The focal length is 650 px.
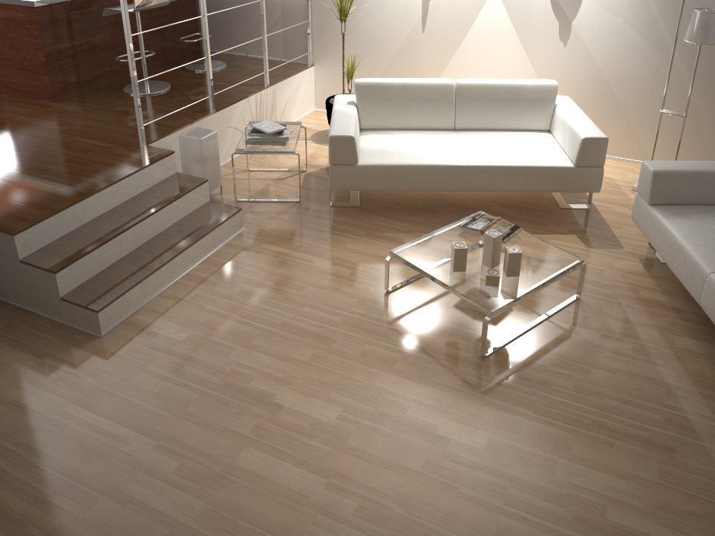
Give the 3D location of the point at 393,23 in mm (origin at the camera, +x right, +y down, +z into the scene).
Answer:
(314, -2121, 5428)

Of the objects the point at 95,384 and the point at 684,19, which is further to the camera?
the point at 684,19

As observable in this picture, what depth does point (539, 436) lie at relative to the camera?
2.76 meters

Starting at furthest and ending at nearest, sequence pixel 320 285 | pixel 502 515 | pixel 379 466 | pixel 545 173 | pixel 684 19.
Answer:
1. pixel 684 19
2. pixel 545 173
3. pixel 320 285
4. pixel 379 466
5. pixel 502 515

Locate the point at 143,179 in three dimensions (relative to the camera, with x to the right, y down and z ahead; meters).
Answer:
(-1.31, -0.54, 3.94)

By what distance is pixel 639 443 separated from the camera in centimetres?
274

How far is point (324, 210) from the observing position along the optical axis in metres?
4.41

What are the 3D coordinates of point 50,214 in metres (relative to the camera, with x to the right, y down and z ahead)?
(-1.61, -0.28, 3.39)

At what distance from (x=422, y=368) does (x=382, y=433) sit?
0.43 m

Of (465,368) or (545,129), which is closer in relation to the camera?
(465,368)

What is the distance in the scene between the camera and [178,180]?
411 centimetres

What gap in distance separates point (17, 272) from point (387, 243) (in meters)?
2.05

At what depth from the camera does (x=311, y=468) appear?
2.62m

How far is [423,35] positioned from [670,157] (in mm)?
2210

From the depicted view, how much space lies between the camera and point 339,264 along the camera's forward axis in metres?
3.84

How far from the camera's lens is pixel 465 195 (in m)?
4.61

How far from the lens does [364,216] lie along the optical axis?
14.2 ft

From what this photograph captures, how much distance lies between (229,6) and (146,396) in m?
4.40

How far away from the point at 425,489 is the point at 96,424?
136 centimetres

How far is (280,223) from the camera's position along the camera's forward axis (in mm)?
4257

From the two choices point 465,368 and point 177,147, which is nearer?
point 465,368

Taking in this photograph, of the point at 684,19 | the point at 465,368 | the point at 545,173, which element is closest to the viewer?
the point at 465,368

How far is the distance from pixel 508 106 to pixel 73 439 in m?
3.40
